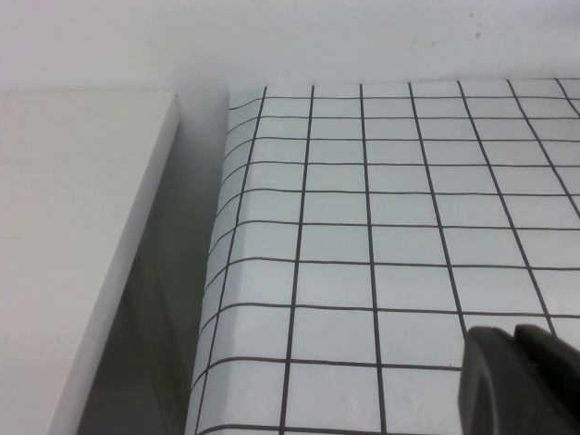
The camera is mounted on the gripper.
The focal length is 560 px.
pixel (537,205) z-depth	15 in
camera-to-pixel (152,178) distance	18 in
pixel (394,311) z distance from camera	12 in
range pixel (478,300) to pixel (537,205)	4 in
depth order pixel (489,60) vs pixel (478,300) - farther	pixel (489,60)
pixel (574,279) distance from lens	12 in
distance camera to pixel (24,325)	12 in
